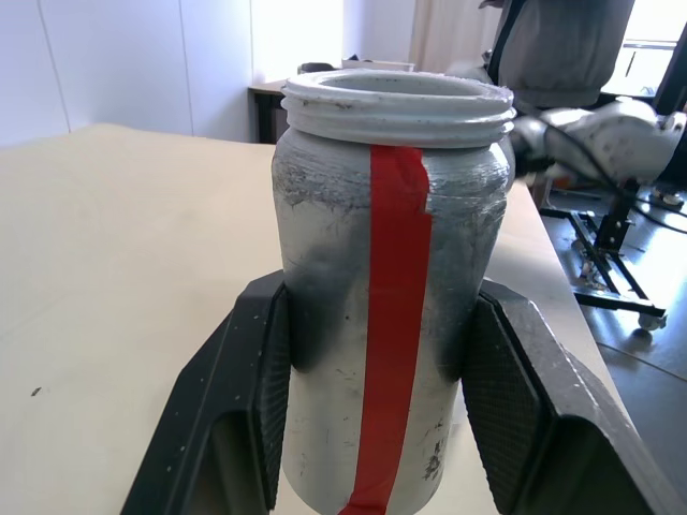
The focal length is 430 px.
- The spot at column 280, row 328 and the spot at column 166, row 223: how much farther off is the second one?
- 353 mm
- From where the camera is, is the spot at column 415, row 453 the more distant one compared to the spot at column 404, row 138? Write 1 for yes and 0 for no.
- 1
- Give me the range from the camera to the spot at column 457, row 303.
- 75 mm
- How far is the spot at column 341, row 226 from where the picture was taken?
- 68 mm
- From the camera, how far is the spot at column 379, row 323?
- 73 mm
